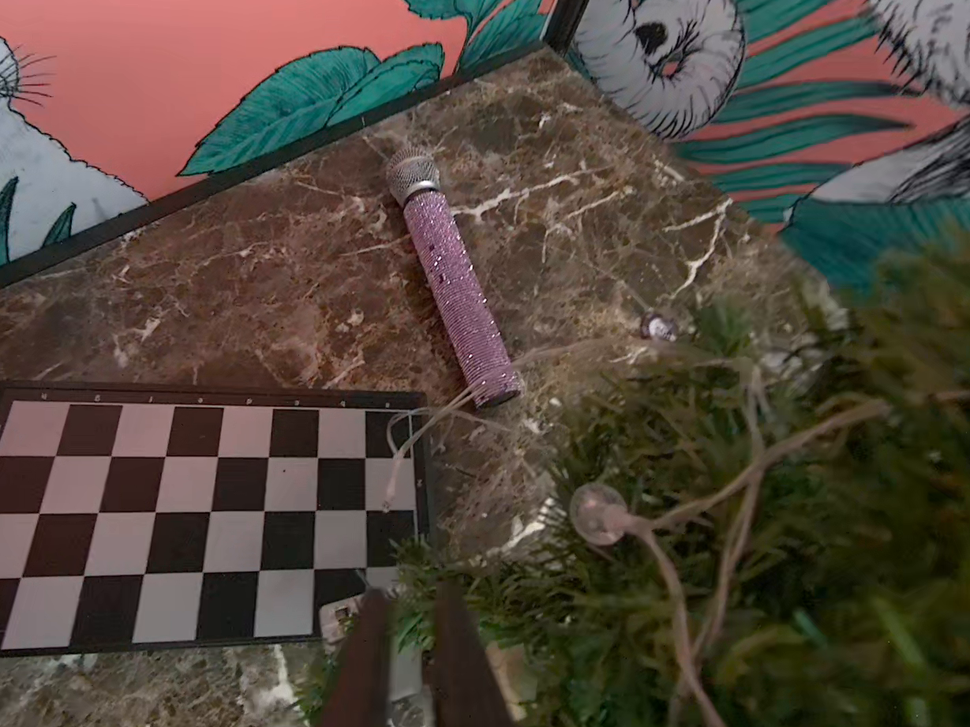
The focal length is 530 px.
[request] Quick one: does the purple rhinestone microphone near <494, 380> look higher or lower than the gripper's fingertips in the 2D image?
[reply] higher
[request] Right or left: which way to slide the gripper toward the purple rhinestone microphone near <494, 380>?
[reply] right
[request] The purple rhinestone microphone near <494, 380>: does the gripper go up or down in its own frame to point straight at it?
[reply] down
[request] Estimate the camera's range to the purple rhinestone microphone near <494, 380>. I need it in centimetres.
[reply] 40.3
